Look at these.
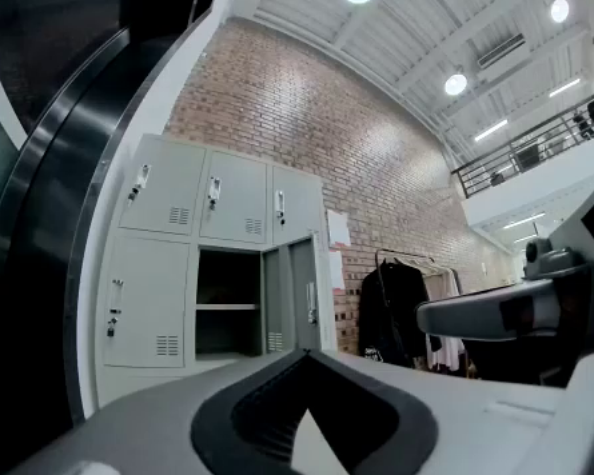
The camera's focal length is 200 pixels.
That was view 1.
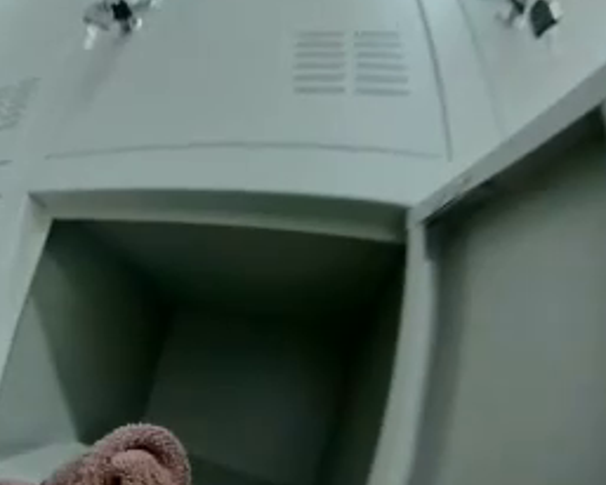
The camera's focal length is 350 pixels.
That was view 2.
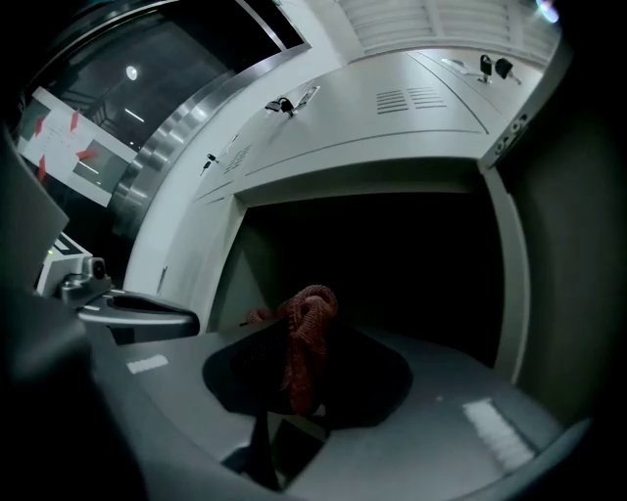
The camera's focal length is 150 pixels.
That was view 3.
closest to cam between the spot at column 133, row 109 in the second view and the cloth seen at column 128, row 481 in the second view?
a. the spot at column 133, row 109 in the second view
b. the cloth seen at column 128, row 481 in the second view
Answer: b
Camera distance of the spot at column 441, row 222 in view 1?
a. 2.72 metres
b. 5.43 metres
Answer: a
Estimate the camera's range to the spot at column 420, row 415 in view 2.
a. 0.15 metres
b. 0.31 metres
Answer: a
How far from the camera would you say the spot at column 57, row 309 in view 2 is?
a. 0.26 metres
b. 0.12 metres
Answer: a
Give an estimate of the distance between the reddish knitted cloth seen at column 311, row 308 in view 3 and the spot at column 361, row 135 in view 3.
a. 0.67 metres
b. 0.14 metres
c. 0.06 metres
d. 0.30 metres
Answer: b
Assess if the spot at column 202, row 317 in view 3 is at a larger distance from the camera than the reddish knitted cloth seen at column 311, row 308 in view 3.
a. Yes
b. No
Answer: a
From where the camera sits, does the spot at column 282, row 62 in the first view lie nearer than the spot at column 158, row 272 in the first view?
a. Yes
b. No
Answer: b
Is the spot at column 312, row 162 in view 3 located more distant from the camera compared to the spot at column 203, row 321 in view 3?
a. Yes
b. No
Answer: b
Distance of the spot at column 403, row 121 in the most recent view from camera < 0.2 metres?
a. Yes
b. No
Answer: a
